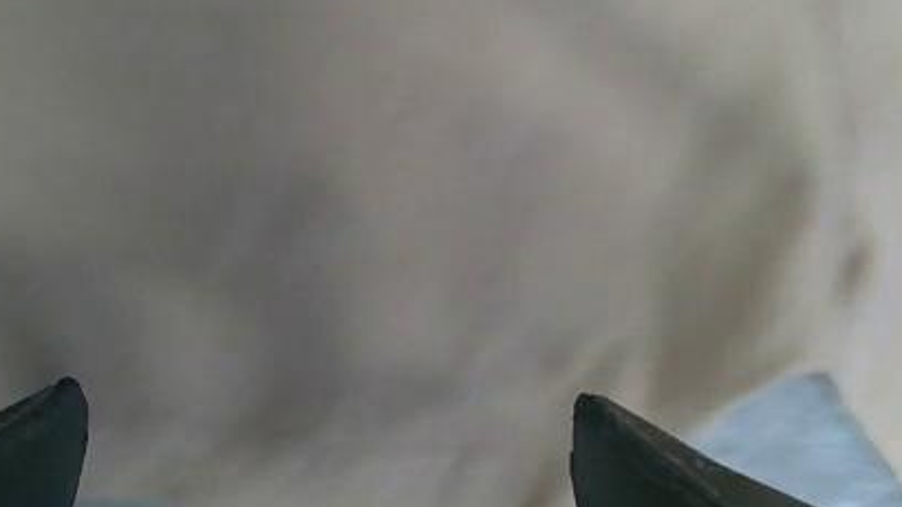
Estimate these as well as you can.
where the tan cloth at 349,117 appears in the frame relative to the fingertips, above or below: Above.
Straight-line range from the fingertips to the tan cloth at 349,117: 49 mm.
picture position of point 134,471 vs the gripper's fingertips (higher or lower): Lower.
